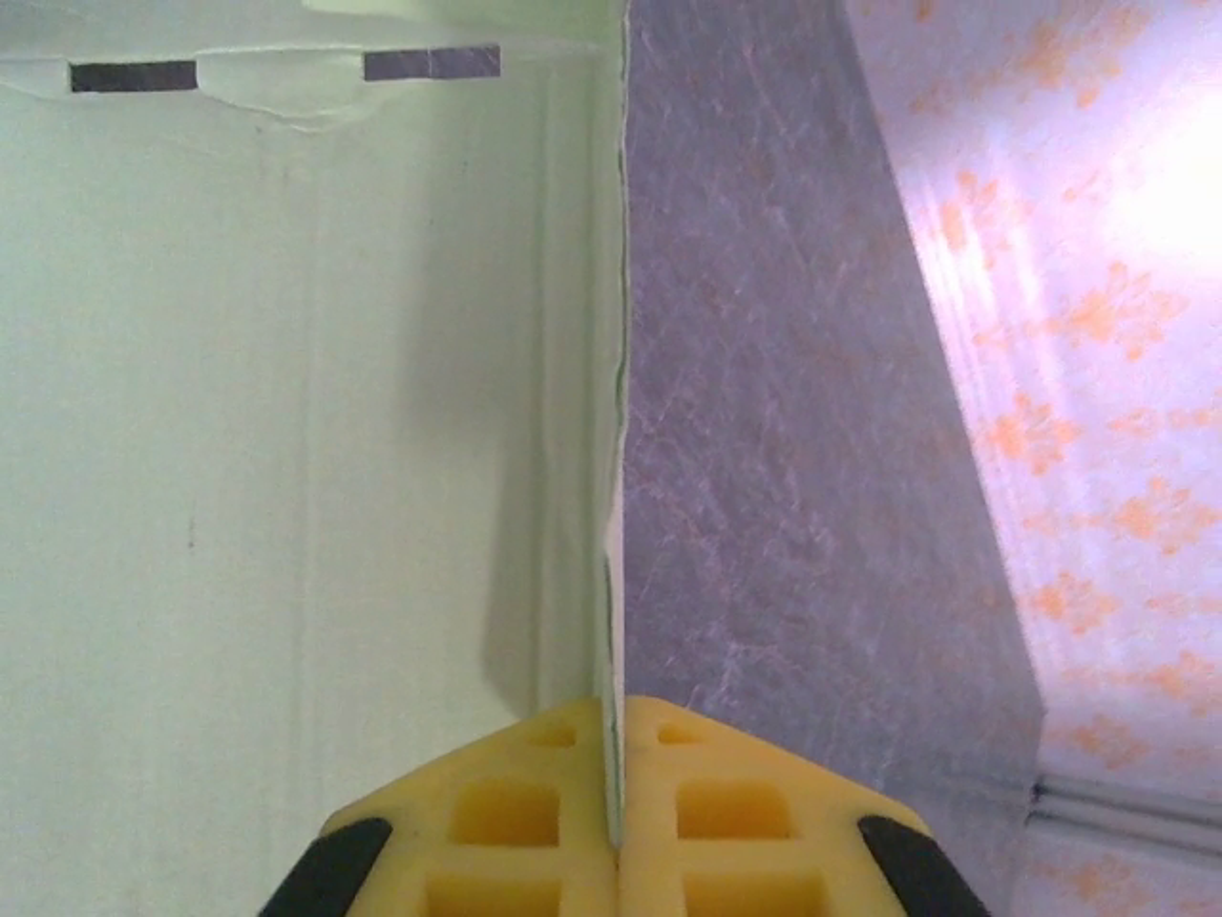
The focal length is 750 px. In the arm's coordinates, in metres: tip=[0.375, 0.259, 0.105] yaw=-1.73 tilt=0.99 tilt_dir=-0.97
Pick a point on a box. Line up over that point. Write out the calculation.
Box: pixel (312, 276)
Spot straight below the gripper: (300, 672)
Gap right in the image ≈ -0.004 m
Gap up in the image ≈ 0.083 m
Image right, in the arm's axes = (cos(yaw), sin(yaw)) = (cos(-1.73), sin(-1.73)) = (-0.159, -0.987)
Image up, in the arm's axes = (-sin(yaw), cos(yaw)) = (0.987, -0.159)
Move = gap right · image right + gap up · image up = -0.004 · (-0.159, -0.987) + 0.083 · (0.987, -0.159) = (0.083, -0.009) m
New position = tip + move = (0.375, 0.259) + (0.083, -0.009) = (0.458, 0.250) m
Length of the move = √(0.083² + (-0.009)²) = 0.083 m
Already lined up (within 0.02 m)? 0.083 ≥ 0.02, so no
